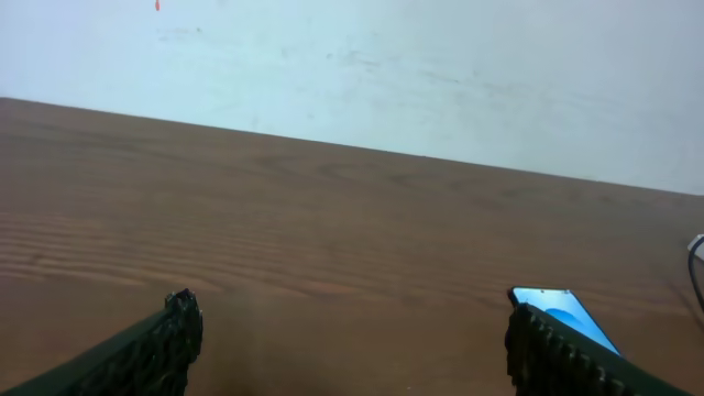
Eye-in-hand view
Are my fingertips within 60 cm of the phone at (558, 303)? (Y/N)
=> Y
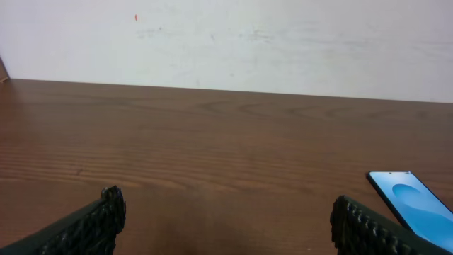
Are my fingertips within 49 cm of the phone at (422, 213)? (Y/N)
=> Y
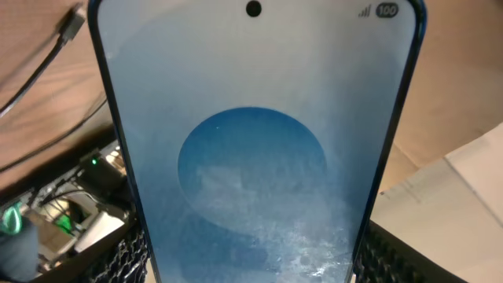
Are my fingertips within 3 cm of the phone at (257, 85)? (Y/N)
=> N
